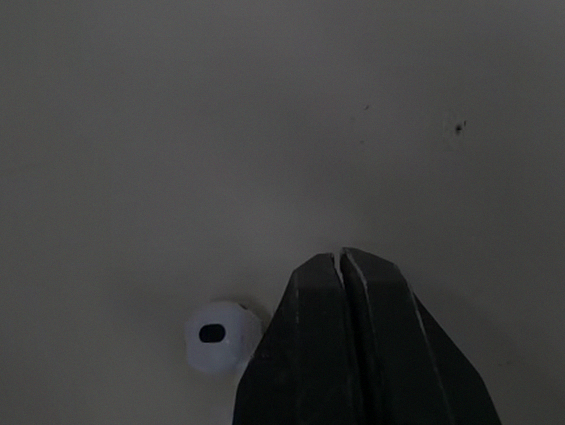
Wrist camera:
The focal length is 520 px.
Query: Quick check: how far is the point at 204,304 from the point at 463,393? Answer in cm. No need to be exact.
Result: About 6 centimetres.
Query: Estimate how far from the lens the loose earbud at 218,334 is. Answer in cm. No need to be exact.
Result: About 11 centimetres.
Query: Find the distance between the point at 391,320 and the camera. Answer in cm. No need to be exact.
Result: About 7 centimetres.
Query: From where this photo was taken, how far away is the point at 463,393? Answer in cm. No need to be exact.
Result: About 6 centimetres.
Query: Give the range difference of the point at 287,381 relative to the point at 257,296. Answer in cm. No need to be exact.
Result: About -5 centimetres.
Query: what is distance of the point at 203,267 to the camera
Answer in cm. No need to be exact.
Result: About 11 centimetres.
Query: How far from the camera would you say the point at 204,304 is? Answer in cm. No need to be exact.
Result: About 11 centimetres.
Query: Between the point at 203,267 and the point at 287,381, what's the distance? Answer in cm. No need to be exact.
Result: About 5 centimetres.
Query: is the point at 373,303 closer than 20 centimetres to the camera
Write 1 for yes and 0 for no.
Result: 1
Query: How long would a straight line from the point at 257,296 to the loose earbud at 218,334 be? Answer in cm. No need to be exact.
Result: About 1 centimetre.
